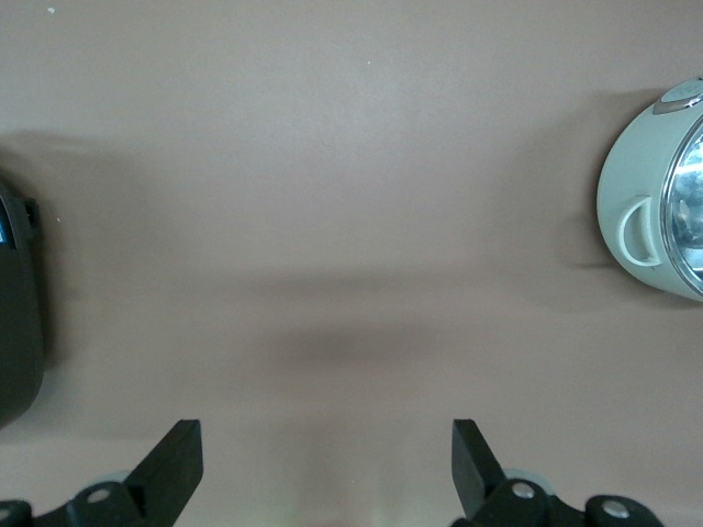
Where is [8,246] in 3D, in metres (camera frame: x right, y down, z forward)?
(-0.400, -0.025, 0.486)

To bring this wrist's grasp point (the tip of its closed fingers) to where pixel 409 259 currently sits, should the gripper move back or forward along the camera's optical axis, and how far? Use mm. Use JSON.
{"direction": "forward", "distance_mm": 386}

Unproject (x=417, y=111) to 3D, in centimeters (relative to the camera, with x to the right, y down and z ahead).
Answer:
(7.6, -19.0, 51.3)

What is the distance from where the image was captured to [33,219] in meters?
0.530

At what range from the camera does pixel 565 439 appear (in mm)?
601

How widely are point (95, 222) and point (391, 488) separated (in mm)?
548

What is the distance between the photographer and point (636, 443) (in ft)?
1.977

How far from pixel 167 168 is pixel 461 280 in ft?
1.309

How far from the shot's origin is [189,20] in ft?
1.617

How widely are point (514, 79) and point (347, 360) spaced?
411 millimetres

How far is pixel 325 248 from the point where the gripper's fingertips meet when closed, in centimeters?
39.3

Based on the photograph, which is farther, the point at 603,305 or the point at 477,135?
the point at 603,305

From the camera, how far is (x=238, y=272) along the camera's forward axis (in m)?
0.554

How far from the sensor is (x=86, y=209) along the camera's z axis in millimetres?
538

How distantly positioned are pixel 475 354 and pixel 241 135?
1.360 ft

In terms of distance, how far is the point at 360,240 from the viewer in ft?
1.787

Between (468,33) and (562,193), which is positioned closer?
(468,33)

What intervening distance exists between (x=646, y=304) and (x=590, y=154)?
216 millimetres

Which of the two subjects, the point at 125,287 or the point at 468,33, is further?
the point at 125,287

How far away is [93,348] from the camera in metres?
0.576

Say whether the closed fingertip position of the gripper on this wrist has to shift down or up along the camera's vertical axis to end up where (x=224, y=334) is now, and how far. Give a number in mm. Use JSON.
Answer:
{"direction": "down", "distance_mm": 26}

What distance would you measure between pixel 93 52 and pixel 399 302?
47.9cm

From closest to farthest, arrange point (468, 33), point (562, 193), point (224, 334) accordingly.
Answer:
point (468, 33)
point (562, 193)
point (224, 334)

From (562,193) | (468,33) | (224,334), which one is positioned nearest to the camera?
(468,33)

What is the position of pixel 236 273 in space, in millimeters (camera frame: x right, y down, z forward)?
(-154, 7, 554)

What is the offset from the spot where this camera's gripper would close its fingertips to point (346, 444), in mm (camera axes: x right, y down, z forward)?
(-2, 188, 440)

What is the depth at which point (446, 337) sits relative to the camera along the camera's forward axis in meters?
0.571
